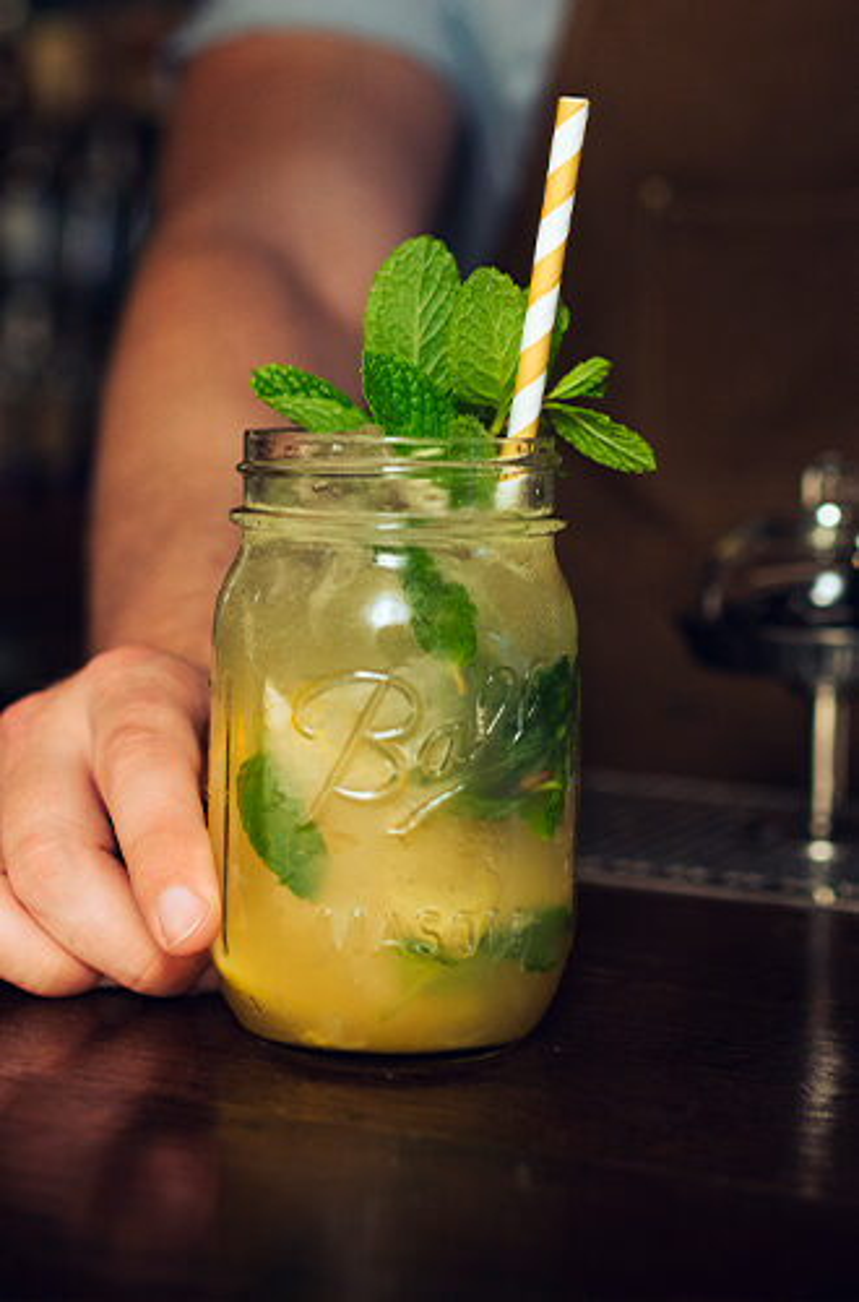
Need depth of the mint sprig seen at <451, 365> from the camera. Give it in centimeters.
About 59.6 centimeters
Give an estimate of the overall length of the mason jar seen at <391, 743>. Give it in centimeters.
About 13.0 centimeters
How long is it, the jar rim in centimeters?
About 6.7 centimeters
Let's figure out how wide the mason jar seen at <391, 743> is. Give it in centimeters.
About 7.6 centimeters
